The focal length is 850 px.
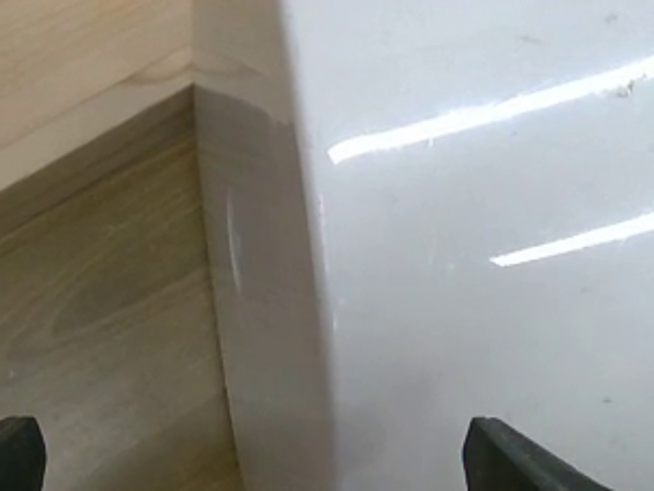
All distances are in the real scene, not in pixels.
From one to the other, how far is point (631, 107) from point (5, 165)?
255 millimetres

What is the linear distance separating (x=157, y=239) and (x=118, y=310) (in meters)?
0.039

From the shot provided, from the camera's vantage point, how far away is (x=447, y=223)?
166mm

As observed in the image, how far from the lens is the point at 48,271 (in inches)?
15.36

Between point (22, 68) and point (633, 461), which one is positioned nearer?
point (633, 461)

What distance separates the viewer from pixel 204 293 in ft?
1.325

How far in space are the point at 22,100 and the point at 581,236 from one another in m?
0.307

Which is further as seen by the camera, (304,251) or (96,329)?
(96,329)

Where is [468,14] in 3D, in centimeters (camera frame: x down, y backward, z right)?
(-4.6, -17.7, 2.8)

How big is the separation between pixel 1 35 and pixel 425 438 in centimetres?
32.4

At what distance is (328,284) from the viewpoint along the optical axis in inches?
6.37

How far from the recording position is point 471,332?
16.9 centimetres

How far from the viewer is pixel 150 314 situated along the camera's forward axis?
39.5 cm

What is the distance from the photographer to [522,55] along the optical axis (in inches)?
6.97

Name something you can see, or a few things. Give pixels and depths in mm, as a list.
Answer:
- white wall (564, 128): 176 mm

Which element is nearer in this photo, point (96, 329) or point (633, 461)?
point (633, 461)

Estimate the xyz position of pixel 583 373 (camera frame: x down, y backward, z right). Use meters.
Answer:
(0.027, -0.180, 0.054)

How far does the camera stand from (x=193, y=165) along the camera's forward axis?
41.7 centimetres
